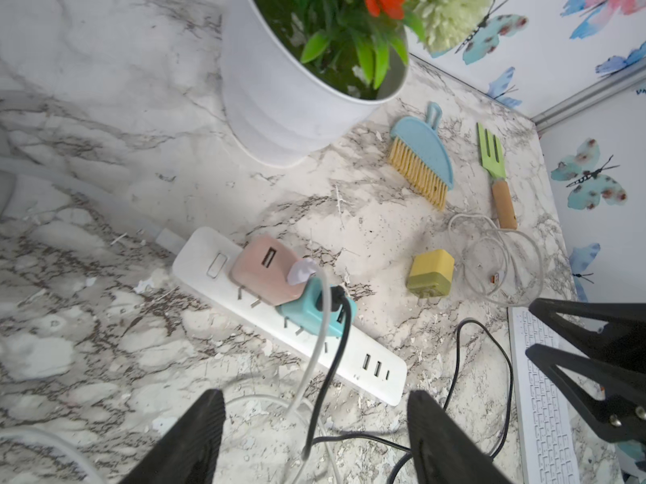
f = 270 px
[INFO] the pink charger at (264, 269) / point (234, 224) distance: 85 millimetres.
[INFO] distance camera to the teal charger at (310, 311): 172 millimetres.
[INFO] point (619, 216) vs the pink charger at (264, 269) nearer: The pink charger at (264, 269).
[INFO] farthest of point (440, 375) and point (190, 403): Point (440, 375).
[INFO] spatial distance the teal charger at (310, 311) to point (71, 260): 157 millimetres.
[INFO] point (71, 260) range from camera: 169 millimetres.
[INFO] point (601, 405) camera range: 190 millimetres.
